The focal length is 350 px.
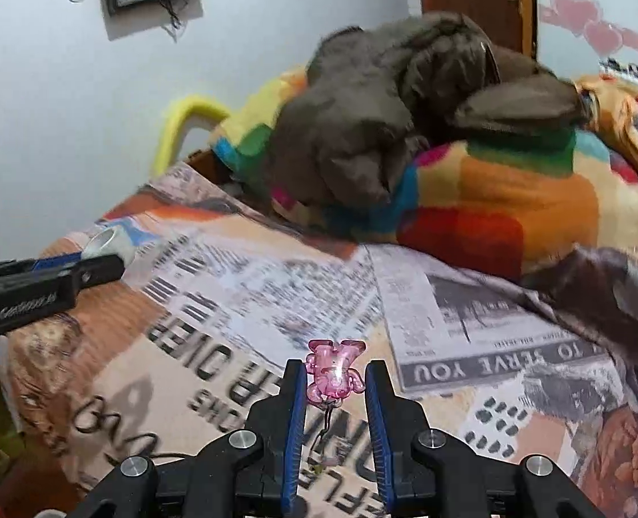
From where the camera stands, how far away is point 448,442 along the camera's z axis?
0.068 meters

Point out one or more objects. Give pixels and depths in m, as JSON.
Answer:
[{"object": "roll", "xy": [107, 245], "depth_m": 0.210}, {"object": "sheet", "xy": [238, 307], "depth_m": 0.371}, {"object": "small pink translucent bear charm", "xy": [334, 371], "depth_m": 0.125}]

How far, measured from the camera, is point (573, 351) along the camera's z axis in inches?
10.16

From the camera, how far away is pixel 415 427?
0.252 ft

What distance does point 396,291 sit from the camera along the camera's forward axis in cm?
35.4

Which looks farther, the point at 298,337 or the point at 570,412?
the point at 298,337

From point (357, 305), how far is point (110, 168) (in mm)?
1179

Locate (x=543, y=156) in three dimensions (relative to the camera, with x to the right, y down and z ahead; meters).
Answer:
(0.294, -0.142, 0.385)

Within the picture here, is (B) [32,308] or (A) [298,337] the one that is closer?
(B) [32,308]

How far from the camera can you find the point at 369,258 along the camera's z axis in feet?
1.312

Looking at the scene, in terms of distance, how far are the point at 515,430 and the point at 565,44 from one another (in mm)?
1968

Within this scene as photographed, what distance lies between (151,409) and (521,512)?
32.2 centimetres

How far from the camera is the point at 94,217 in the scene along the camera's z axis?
1.121 m

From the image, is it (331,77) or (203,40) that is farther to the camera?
(203,40)

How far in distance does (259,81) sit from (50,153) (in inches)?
38.64

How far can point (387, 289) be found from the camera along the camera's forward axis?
1.178 ft

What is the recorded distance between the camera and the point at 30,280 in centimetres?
12.8

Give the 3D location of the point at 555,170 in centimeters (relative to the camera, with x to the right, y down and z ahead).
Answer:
(30.4, -12.1, 37.4)
